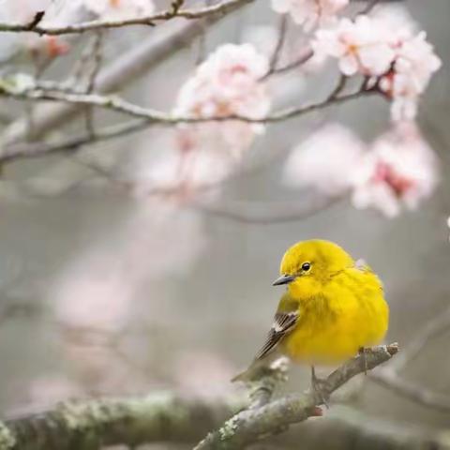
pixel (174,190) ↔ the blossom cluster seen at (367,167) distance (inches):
12
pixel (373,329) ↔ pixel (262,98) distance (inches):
11
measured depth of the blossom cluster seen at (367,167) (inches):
35
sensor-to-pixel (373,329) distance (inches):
23
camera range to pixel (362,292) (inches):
24
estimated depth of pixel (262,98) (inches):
33
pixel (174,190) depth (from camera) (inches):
46
